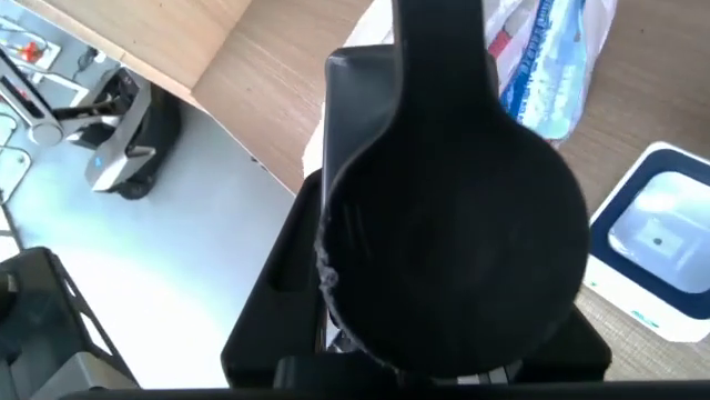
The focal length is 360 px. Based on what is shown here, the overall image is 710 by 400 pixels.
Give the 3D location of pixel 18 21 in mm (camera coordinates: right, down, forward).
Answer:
(-2039, -1069, 2185)

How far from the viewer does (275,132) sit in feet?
1.61

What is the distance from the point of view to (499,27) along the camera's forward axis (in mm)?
383

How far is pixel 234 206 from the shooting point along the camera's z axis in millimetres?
1443

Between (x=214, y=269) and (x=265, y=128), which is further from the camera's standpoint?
(x=214, y=269)

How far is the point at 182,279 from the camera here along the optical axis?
1.46m

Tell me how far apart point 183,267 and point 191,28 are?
3.787 feet

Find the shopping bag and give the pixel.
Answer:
(545, 67)

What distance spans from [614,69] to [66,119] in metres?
1.80

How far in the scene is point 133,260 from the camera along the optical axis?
1.60m

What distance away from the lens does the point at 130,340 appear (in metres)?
1.49

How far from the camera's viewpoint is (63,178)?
201.8 centimetres

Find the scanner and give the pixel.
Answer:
[655, 240]

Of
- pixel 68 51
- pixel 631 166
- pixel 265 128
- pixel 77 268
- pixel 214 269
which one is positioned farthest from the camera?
pixel 68 51

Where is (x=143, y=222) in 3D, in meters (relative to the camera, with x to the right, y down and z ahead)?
(-0.957, 0.110, 1.636)

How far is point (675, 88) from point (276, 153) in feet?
1.37

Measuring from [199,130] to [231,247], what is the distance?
60.6cm

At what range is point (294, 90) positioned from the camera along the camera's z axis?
49.9cm

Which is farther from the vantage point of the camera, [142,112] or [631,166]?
[142,112]
